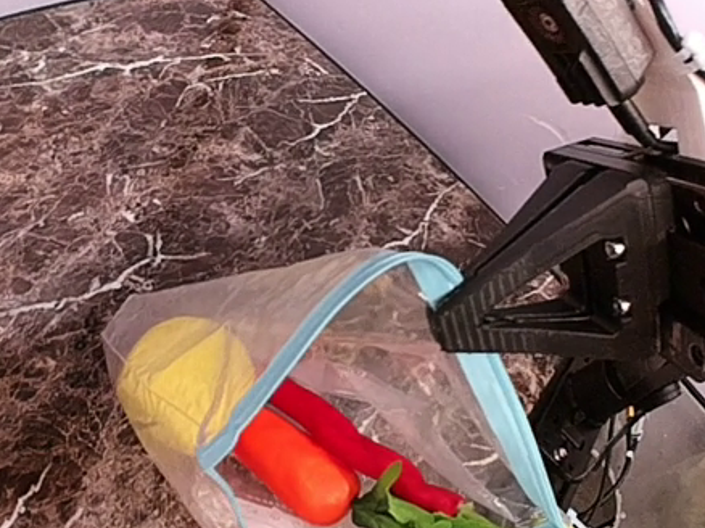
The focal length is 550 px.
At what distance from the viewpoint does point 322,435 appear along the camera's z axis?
0.318m

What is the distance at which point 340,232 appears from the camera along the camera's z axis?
1.794ft

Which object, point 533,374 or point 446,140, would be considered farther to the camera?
point 446,140

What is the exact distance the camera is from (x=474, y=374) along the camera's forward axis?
0.186 m

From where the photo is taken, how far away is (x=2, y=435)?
0.303m

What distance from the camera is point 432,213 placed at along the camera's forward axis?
0.629 meters

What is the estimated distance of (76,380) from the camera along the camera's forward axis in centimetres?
35.0

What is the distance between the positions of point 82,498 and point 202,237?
241mm

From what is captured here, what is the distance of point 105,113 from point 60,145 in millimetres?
65

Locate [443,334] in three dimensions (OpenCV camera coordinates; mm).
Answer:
(29, 23, 176)

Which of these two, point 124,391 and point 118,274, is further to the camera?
point 118,274

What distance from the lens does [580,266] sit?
0.616 feet

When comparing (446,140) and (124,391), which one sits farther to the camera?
(446,140)

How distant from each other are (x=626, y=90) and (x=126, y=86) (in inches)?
20.47

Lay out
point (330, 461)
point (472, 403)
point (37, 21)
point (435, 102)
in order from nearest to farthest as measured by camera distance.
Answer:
point (472, 403) → point (330, 461) → point (37, 21) → point (435, 102)

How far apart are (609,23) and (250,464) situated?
300 millimetres

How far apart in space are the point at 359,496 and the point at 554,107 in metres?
0.542

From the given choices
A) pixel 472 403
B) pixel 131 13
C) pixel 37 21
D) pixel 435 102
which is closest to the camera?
pixel 472 403

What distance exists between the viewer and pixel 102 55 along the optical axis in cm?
54.4

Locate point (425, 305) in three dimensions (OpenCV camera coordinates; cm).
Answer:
(2.4, 1.4, 18.2)

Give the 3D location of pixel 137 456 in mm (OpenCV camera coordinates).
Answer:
(-147, 129, 341)

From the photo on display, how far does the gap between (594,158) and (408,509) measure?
195mm

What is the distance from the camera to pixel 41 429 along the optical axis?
0.319 metres
